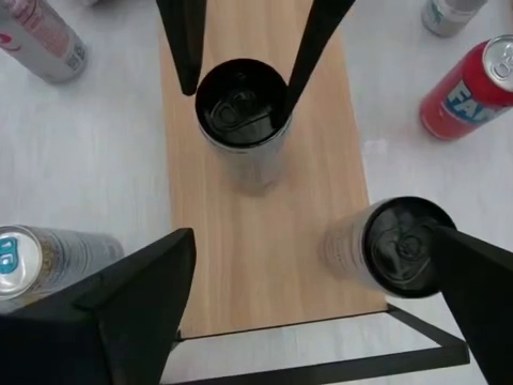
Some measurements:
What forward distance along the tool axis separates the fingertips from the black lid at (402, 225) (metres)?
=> Close to 0.076 metres.
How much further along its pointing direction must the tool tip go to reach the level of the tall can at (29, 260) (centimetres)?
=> Approx. 11.4 centimetres.
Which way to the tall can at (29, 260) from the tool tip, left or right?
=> Should be left.
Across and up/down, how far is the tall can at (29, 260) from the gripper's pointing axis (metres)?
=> To line the gripper up with the tall can at (29, 260) in its own frame, it should move 0.190 metres to the left and 0.075 metres down.
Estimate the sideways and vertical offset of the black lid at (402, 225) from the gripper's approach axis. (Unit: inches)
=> You'd move 2.1 inches to the right and 1.1 inches down.
